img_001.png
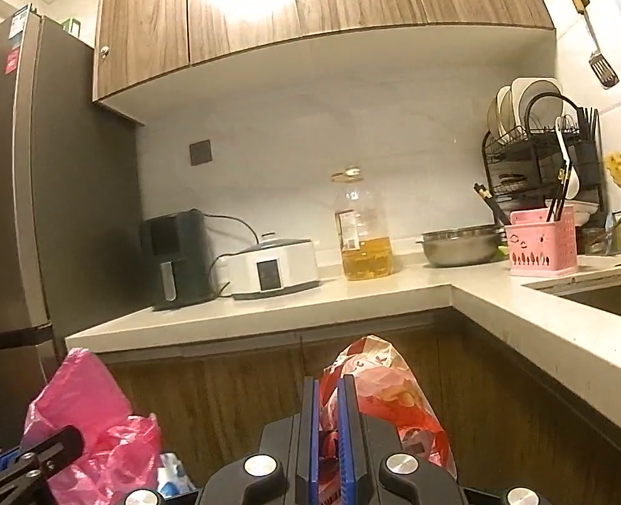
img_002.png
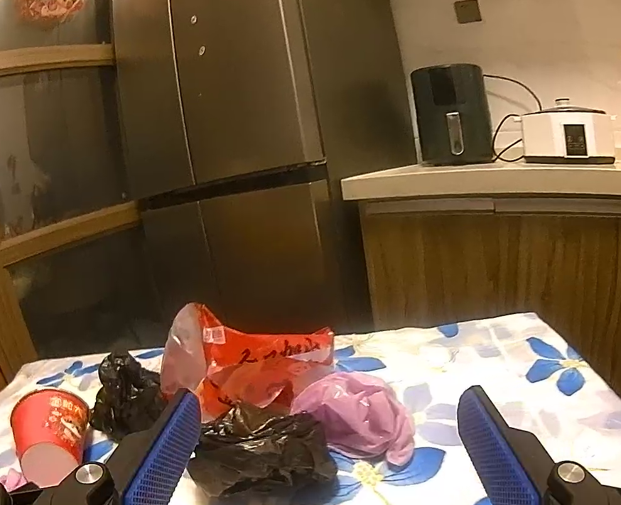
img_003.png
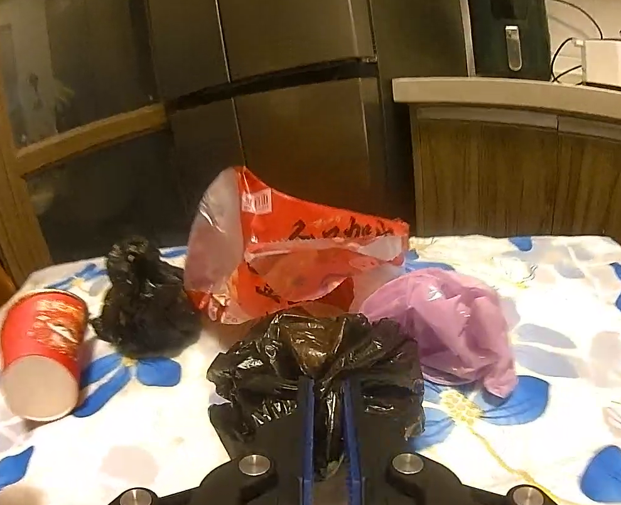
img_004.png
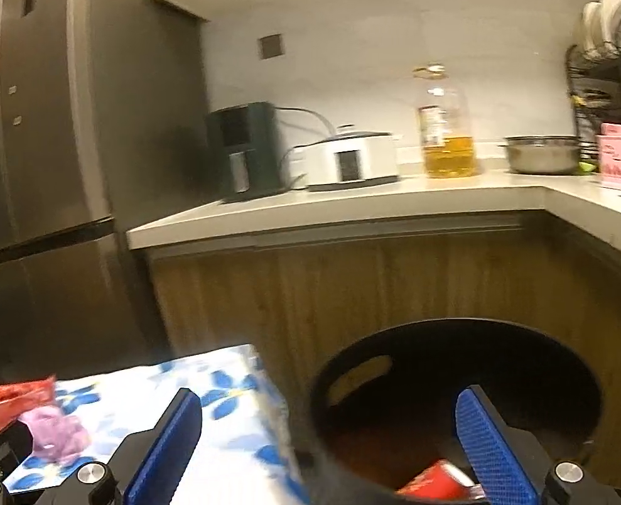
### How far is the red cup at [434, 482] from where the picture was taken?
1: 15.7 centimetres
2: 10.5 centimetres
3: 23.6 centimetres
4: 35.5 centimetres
4

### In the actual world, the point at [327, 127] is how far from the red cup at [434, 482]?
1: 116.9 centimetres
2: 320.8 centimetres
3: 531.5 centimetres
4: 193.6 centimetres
1

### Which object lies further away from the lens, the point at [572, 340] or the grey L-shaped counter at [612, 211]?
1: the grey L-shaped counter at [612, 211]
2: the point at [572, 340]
2

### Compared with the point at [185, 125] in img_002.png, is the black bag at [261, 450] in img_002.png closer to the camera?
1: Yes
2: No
1

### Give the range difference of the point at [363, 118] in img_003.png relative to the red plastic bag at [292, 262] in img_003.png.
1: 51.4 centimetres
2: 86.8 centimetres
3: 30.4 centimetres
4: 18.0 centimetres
1

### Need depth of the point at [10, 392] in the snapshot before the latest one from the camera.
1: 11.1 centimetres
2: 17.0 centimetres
2

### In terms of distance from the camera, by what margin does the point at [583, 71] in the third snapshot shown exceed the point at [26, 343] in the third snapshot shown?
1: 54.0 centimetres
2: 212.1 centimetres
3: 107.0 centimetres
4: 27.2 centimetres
1

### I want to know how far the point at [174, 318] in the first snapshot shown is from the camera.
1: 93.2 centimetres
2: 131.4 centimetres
1

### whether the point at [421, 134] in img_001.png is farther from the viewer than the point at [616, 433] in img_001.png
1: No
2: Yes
2

